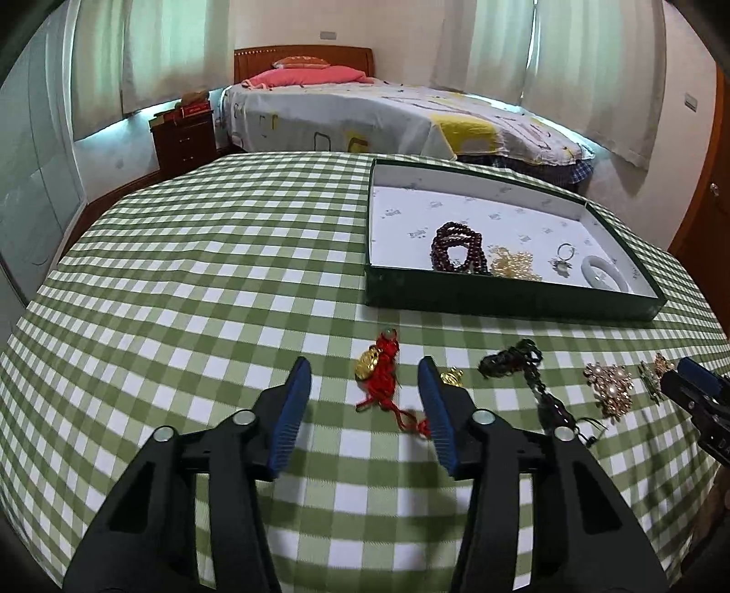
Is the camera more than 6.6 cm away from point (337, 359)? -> Yep
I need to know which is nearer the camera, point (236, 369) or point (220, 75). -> point (236, 369)
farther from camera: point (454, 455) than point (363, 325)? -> Nope
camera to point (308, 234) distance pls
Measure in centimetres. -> 24.6
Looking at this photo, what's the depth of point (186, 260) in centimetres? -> 21.2
